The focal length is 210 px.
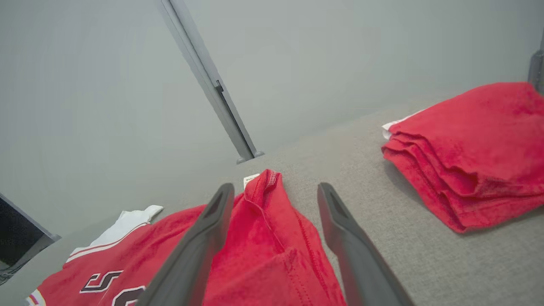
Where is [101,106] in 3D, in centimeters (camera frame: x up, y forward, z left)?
(20.0, 65.0, 53.7)

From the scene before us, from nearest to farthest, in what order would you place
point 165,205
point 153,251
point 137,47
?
1. point 153,251
2. point 165,205
3. point 137,47

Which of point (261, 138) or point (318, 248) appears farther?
point (261, 138)

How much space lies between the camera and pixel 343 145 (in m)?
0.323

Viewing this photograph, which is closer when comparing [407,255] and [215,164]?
[407,255]

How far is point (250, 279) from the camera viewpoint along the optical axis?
0.169 meters

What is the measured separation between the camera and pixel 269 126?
69.1cm

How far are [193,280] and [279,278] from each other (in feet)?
0.381

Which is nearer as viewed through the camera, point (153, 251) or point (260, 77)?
point (153, 251)

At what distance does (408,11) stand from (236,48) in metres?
0.470

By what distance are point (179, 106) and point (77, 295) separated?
0.549m

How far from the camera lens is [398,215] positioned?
0.605ft

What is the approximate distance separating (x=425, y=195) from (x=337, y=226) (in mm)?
146

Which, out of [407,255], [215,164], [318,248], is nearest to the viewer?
[407,255]

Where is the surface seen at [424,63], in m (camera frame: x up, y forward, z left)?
(0.310, 0.597, -0.445)

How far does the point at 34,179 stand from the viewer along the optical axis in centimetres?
75.9

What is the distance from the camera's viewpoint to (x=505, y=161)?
14.8 cm

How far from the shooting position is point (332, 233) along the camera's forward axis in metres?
0.084

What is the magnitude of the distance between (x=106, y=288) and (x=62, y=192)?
0.844 m

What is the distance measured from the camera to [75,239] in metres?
0.468

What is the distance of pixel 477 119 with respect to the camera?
187 millimetres

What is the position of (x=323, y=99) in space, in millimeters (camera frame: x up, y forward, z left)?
(218, 647, -159)

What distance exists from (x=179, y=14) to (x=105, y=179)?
627 mm
